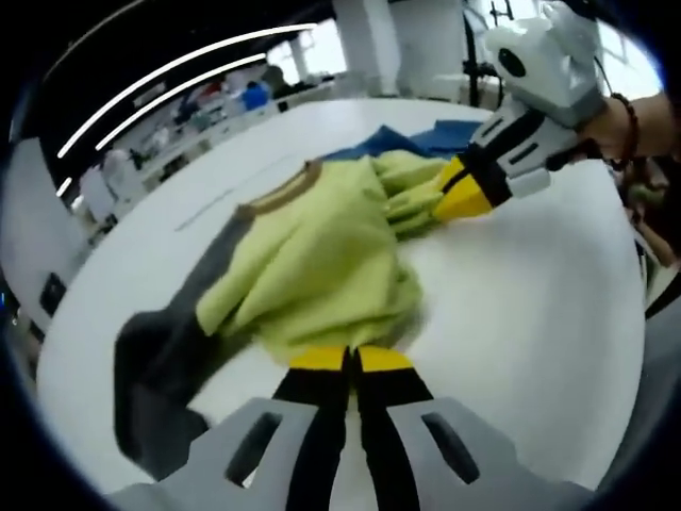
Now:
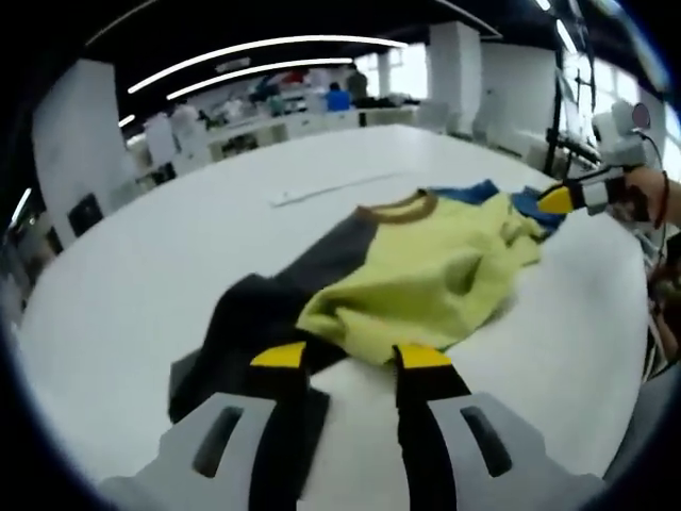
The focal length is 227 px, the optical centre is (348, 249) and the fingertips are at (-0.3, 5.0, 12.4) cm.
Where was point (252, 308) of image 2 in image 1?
[147, 344]
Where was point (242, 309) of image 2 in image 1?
[134, 349]
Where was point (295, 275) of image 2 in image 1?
[182, 298]
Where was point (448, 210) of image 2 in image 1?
[333, 173]
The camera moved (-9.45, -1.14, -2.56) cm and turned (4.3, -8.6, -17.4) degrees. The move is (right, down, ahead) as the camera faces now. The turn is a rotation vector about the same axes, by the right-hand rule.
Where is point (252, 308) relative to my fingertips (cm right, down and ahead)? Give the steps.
Same point in image 1: (147, 344)
Lens distortion: too large to triangulate
Depth by eye ≈ 16.3 cm
Right of the camera ≈ -7.6 cm
Down from the camera ≈ 4.6 cm
From the fingertips = (right, down, depth) - fingertips = (-7.6, 4.6, 16.3) - (-0.3, 5.0, 12.4) = (-7.3, -0.4, 3.9) cm
If I closed now, would that point be between the fingertips? no
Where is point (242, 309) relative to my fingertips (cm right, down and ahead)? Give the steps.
Same point in image 1: (134, 349)
Lens distortion: too large to triangulate
Depth by eye ≈ 15.8 cm
Right of the camera ≈ -8.3 cm
Down from the camera ≈ 4.6 cm
From the fingertips = (right, down, depth) - fingertips = (-8.3, 4.6, 15.8) - (-0.3, 5.0, 12.4) = (-8.0, -0.4, 3.4) cm
If I closed now, would that point be between the fingertips? no
